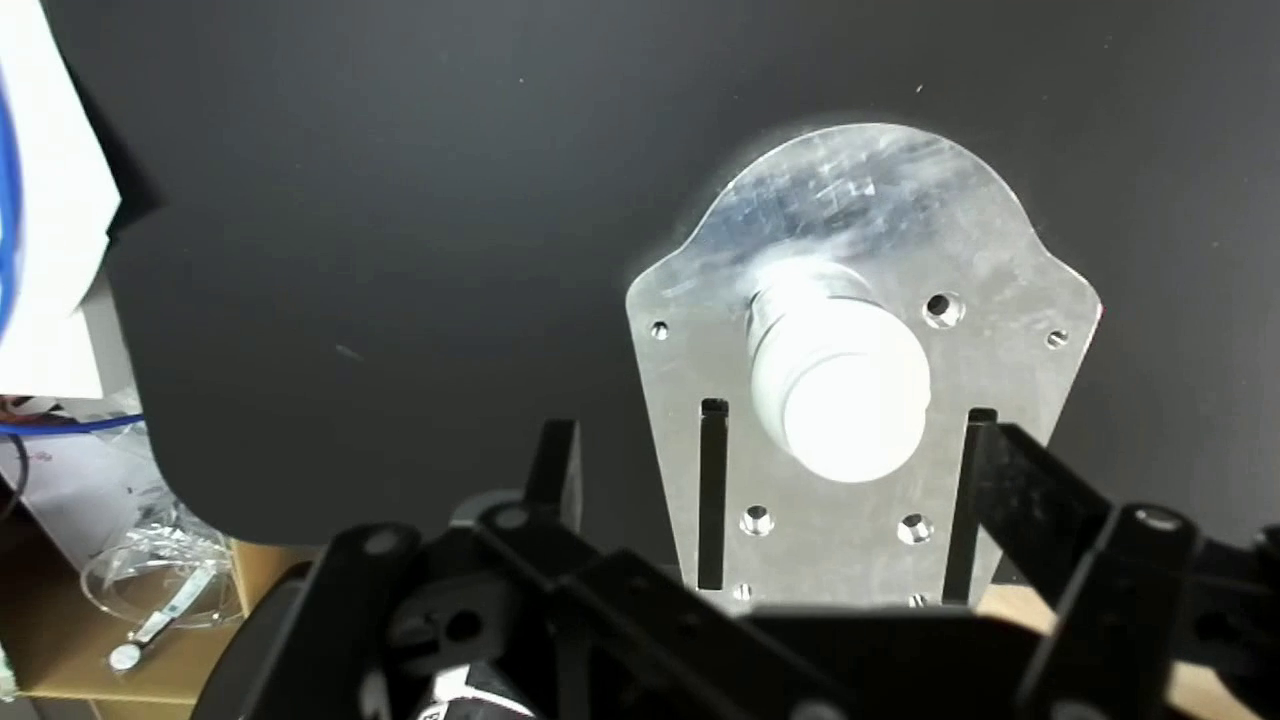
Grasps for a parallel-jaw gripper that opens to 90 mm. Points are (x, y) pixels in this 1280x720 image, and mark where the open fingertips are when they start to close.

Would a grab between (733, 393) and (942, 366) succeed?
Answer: Yes

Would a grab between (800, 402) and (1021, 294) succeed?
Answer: No

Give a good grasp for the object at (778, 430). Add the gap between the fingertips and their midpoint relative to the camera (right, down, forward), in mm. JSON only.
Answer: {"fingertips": [[729, 419], [945, 327]], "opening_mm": 83, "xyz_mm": [68, 4, 265]}

